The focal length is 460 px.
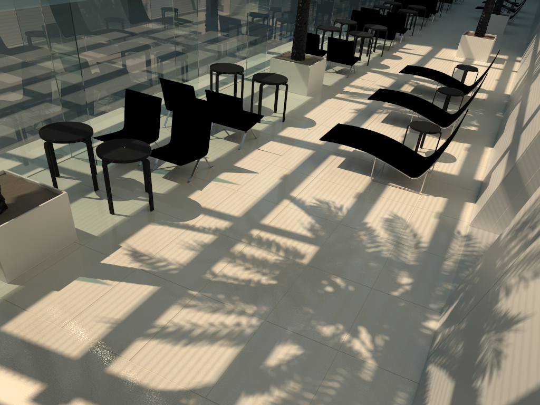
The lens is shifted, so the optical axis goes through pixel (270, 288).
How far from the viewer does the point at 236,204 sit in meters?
6.57

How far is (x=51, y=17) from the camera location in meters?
5.98

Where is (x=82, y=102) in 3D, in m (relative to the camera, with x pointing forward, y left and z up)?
(6.53, 2.66, 2.64)

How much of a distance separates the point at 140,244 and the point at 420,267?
137 inches

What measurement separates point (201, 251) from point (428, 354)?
287 cm

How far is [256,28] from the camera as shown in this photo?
1052cm

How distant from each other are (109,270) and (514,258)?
4055mm

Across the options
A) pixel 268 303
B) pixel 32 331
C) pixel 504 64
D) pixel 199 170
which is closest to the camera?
pixel 32 331

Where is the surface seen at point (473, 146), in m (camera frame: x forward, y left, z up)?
(9.06, -4.02, 2.78)

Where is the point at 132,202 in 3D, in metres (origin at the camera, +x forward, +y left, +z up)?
(6.39, 1.92, 1.19)

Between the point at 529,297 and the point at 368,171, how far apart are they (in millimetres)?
5309

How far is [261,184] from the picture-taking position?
7.10 metres

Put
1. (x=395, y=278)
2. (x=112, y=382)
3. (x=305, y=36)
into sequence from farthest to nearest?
(x=305, y=36)
(x=395, y=278)
(x=112, y=382)

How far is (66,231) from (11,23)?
2.76 m

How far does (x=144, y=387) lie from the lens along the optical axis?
4.00m

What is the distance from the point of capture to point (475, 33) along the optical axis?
15.0 metres

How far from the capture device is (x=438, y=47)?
16139 millimetres

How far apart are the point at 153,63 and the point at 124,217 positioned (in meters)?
3.74

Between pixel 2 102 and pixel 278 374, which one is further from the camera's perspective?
pixel 2 102

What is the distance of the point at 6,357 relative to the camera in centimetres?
413

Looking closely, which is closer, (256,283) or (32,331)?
(32,331)

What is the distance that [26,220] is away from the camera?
481 centimetres

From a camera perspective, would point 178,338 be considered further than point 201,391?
Yes
